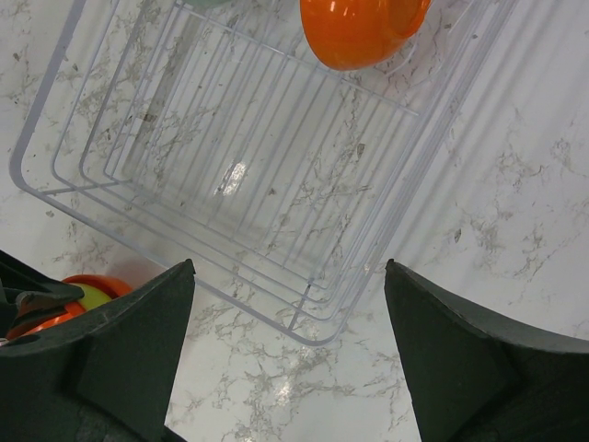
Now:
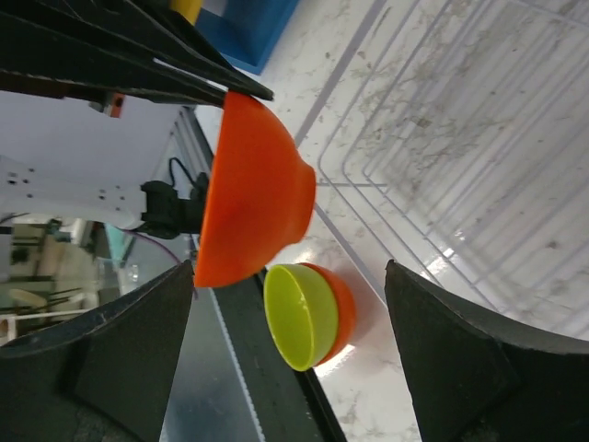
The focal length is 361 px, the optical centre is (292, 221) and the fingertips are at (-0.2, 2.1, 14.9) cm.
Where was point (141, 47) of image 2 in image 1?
out of view
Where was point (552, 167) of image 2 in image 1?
[255, 137]
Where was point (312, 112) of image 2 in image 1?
[28, 123]
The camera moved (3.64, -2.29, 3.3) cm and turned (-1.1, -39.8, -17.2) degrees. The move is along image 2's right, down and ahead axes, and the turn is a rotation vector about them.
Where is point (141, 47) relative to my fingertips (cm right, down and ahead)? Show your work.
In image 1: out of view, so can't triangulate
Depth ≈ 15.6 cm
Right of the camera = (x - centre x) * depth / focal length = (141 - 292) * 15.6 / 361 = -6.5 cm
Down from the camera = (y - centre y) * depth / focal length = (47 - 221) * 15.6 / 361 = -7.5 cm
From the fingertips = (right, down, depth) - fingertips = (-6.5, -7.5, 15.6) - (-0.2, 2.1, 14.9) = (-6.3, -9.6, 0.7) cm
Between the fingers? no
